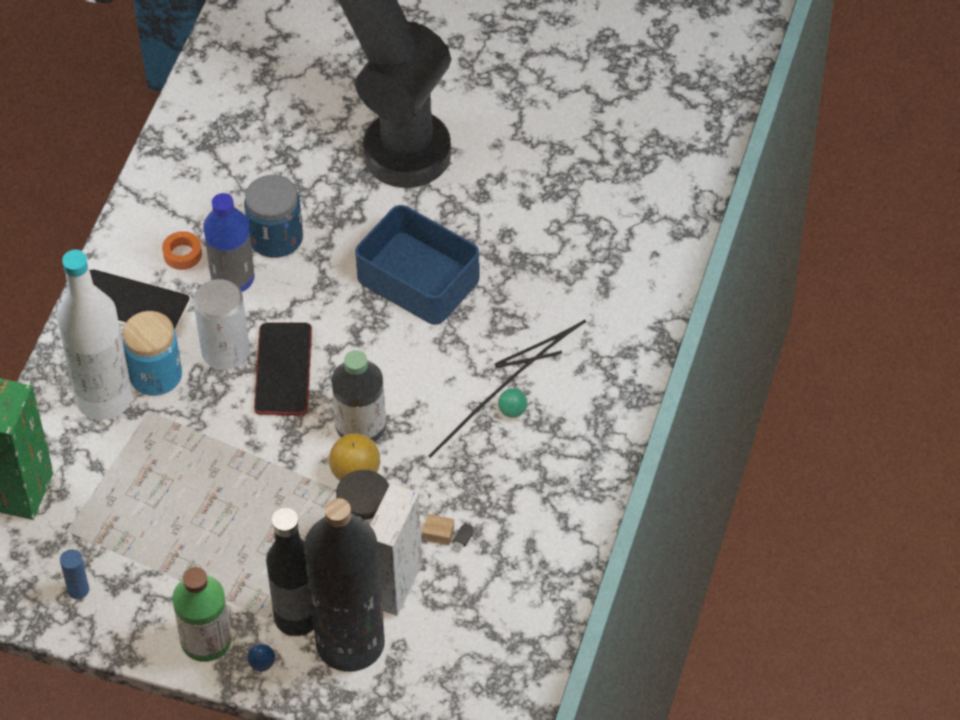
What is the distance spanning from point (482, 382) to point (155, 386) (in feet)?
1.430

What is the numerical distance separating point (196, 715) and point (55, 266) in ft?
3.137

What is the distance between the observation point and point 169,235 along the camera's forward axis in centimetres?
390.9

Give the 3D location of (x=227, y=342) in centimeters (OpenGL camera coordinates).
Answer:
(-33.5, 2.3, -374.5)

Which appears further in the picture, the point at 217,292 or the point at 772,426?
the point at 772,426

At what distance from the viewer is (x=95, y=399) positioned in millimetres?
3715

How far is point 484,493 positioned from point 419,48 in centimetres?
62.2

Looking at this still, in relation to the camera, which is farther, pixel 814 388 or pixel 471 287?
pixel 814 388

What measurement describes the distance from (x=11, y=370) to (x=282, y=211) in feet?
4.060

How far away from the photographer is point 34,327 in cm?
497.0

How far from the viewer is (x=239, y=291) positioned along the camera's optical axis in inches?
146.61

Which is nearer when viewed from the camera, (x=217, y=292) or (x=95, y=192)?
(x=217, y=292)

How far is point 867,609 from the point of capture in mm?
4620

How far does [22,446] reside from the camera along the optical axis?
139.89 inches

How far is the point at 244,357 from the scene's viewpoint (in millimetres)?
3796

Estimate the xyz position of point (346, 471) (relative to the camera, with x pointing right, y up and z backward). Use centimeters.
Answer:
(-17.2, -14.4, -364.6)

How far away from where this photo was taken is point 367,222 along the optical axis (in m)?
3.942
